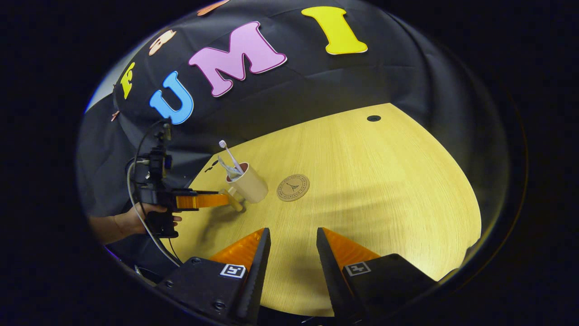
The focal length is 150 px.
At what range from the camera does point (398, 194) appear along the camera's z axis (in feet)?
0.702

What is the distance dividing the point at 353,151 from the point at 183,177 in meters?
1.191

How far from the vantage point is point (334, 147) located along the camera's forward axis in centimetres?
41.5

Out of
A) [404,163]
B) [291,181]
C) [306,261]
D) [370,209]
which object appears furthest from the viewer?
[291,181]

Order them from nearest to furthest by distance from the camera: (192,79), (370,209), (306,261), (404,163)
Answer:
(306,261)
(370,209)
(404,163)
(192,79)

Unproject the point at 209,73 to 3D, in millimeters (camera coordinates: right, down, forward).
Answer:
(-339, -447, 417)

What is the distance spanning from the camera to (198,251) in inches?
11.93

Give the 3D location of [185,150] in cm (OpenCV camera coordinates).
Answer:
(-70.2, -12.8, 78.6)

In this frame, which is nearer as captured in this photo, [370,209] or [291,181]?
[370,209]

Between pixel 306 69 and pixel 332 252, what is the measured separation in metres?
0.593

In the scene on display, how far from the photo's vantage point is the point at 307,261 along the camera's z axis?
0.195m

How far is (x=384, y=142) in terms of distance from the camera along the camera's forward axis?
1.090 ft

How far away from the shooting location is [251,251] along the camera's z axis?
98mm

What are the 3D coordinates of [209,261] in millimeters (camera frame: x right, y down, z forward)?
(-55, 73, 67)

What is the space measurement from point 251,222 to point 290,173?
18.5 centimetres

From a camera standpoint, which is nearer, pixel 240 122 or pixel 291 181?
pixel 291 181

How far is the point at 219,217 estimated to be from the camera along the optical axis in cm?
39.0

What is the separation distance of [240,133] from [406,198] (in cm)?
74.8

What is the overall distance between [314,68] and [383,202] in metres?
0.535

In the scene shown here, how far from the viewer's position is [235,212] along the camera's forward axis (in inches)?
14.74

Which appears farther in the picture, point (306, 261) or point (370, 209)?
point (370, 209)

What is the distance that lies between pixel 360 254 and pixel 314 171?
29.4cm

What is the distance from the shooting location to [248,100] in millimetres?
551
